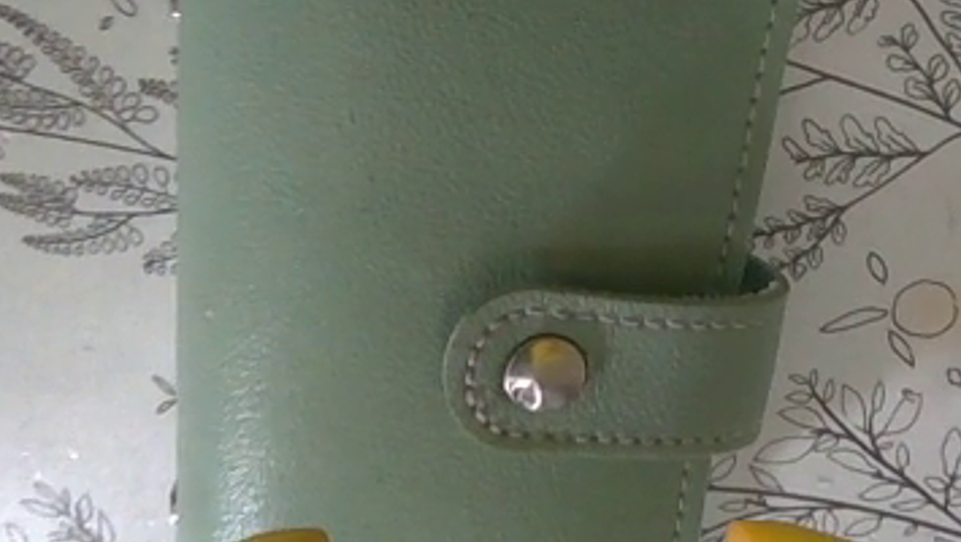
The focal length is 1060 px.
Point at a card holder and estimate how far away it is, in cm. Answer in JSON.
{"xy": [483, 310], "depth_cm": 12.2}
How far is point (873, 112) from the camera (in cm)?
14.2
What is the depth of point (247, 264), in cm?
12.8
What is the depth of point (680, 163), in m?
0.126
